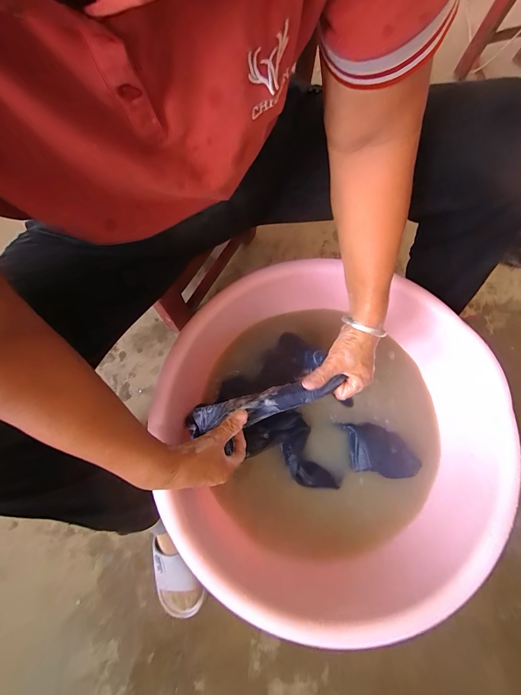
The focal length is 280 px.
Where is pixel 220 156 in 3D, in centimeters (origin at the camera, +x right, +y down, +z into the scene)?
(-3.3, -15.7, 22.8)

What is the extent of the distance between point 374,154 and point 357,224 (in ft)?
0.21

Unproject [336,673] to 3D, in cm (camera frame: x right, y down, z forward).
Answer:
(14.1, 60.1, 51.4)

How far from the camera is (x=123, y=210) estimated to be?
244mm

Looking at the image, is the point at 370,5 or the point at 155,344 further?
the point at 155,344

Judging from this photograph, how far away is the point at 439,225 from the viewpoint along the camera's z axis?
397 mm

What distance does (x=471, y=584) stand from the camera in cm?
38.5

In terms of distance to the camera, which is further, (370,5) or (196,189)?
(196,189)

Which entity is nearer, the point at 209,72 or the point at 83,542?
the point at 209,72

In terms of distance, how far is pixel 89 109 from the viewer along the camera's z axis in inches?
6.30

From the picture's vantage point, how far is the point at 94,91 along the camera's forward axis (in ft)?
0.51

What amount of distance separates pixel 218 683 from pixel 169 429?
0.47 m

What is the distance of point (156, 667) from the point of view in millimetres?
510

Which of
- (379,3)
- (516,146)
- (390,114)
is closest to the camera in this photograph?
(379,3)

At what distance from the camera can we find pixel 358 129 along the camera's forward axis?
26.1 centimetres

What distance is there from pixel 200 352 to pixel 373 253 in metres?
0.39

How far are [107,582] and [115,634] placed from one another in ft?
0.28

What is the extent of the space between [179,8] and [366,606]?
0.62 m

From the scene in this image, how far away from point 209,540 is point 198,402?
230 millimetres

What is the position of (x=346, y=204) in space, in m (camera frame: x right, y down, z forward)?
(0.097, -0.161, 0.314)

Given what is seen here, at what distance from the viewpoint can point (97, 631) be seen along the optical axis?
0.52 m

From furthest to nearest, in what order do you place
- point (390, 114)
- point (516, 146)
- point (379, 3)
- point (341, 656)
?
1. point (341, 656)
2. point (516, 146)
3. point (390, 114)
4. point (379, 3)

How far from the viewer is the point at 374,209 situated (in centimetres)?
30.0
